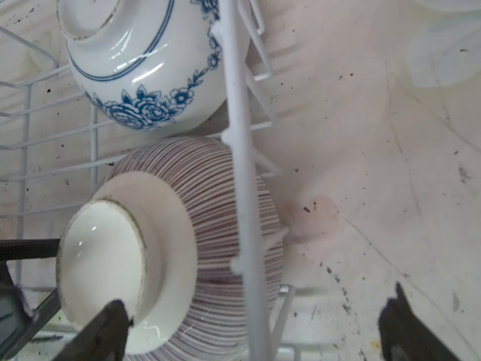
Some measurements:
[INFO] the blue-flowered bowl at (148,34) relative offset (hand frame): 4.7cm left, 6.2cm up and 9.0cm forward.
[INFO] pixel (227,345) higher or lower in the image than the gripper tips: Lower.
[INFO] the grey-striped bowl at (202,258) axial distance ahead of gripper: 2.8cm.
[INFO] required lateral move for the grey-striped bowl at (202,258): Left.
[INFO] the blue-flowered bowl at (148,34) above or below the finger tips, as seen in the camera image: Above.
